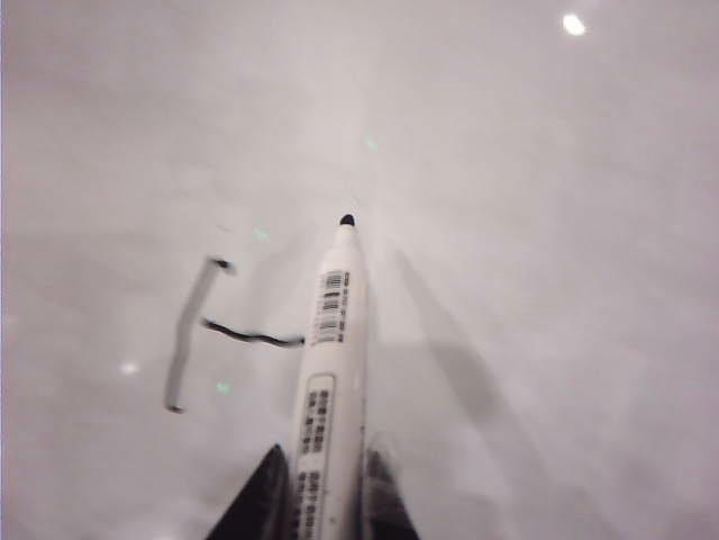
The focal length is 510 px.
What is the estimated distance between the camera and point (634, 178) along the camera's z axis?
15.8cm

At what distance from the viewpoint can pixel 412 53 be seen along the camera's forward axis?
6.59 inches

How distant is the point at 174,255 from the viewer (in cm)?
21.0

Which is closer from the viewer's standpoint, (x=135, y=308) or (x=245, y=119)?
(x=245, y=119)

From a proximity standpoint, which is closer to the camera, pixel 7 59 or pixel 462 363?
pixel 462 363

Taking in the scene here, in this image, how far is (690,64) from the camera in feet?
0.483

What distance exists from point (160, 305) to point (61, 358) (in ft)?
0.212

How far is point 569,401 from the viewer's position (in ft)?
0.583

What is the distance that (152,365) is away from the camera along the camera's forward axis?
22.5cm

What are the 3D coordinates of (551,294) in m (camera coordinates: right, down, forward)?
(0.062, 0.009, 0.172)

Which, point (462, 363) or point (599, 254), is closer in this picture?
point (599, 254)

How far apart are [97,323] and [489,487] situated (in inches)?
7.07

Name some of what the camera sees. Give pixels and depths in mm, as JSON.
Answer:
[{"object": "whiteboard", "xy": [539, 224], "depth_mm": 168}]

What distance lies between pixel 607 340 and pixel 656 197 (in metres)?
0.048

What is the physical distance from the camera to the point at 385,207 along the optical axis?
0.181 m

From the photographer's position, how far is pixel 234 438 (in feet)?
0.727

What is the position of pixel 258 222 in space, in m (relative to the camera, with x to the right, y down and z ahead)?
(-0.041, -0.018, 0.196)

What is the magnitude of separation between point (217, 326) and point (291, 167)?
0.074 metres
